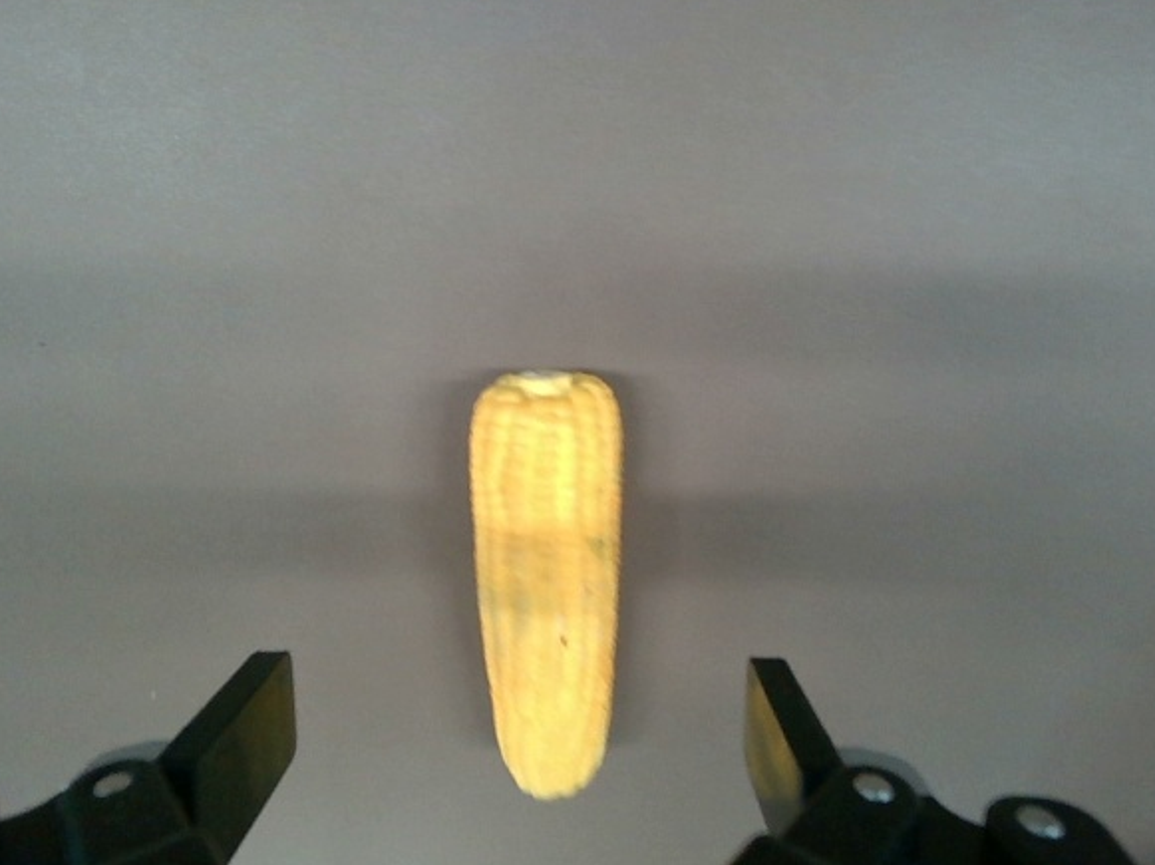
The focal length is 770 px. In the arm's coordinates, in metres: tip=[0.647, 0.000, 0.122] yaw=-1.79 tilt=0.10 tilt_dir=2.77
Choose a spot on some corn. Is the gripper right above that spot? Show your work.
Corn: at (547, 581)
Going straight down, the gripper lands at: (544, 530)
Offset right in the picture ≈ 0.000 m
Offset up in the picture ≈ -0.017 m
Picture right, in the arm's axes = (cos(yaw), sin(yaw)) = (cos(-1.79), sin(-1.79)) = (-0.217, -0.976)
Picture up, in the arm's axes = (-sin(yaw), cos(yaw)) = (0.976, -0.217)
Move = offset right × picture right + offset up × picture up = 0.000 × (-0.217, -0.976) + (-0.017) × (0.976, -0.217) = (-0.017, 0.004) m
New position = tip + move = (0.647, 0.000) + (-0.017, 0.004) = (0.630, 0.004) m
Distance to move = √((-0.017)² + 0.004²) = 0.017 m
Lined up (within 0.02 m)? 0.017 < 0.02, so yes
